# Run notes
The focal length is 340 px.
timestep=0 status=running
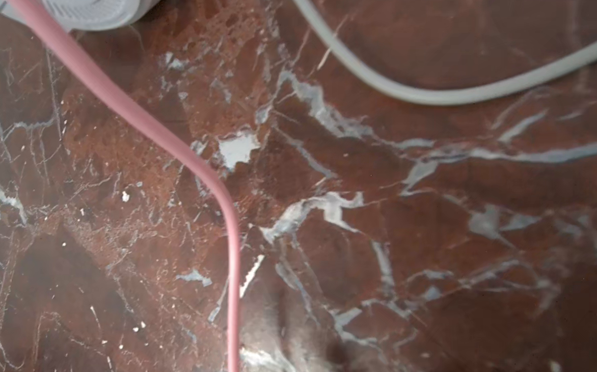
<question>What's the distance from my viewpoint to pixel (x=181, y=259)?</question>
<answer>Around 6 inches</answer>
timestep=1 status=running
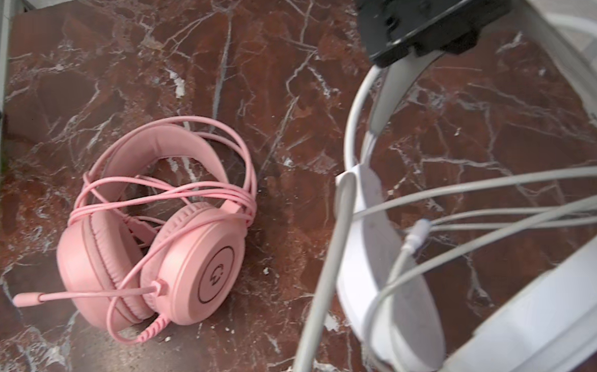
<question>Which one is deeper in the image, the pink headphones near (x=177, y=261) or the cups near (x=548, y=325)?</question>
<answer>The pink headphones</answer>
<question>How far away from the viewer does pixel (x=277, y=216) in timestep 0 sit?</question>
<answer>Around 5 inches</answer>
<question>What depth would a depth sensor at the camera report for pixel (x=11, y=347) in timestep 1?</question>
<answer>Around 13 inches</answer>
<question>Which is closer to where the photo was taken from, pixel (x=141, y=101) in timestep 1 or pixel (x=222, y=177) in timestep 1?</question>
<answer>Pixel (x=222, y=177) in timestep 1</answer>
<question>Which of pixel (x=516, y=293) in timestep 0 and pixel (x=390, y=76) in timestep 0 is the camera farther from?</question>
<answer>Pixel (x=390, y=76) in timestep 0</answer>
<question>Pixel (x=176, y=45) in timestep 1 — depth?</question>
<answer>Around 20 inches</answer>
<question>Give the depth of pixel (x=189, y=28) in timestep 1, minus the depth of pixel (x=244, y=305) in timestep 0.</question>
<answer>15 inches</answer>
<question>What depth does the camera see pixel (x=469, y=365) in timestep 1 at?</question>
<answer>Around 6 inches</answer>
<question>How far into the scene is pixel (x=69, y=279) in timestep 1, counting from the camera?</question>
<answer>Around 10 inches</answer>
